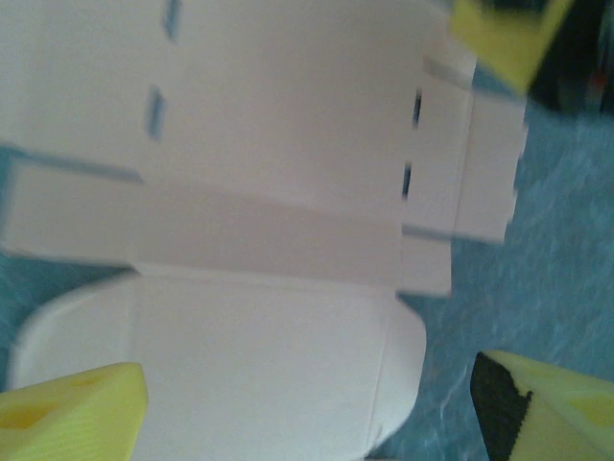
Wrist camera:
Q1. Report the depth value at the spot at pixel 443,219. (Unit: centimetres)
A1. Approximately 24.7 cm.

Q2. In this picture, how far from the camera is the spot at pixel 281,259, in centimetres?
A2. Approximately 19.6 cm.

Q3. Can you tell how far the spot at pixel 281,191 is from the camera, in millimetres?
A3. Approximately 194 mm.

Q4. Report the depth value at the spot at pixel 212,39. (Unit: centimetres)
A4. Approximately 17.5 cm.

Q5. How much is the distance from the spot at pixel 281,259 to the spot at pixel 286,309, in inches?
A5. Approximately 1.1 in.

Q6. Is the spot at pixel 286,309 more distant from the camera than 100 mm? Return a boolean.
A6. True

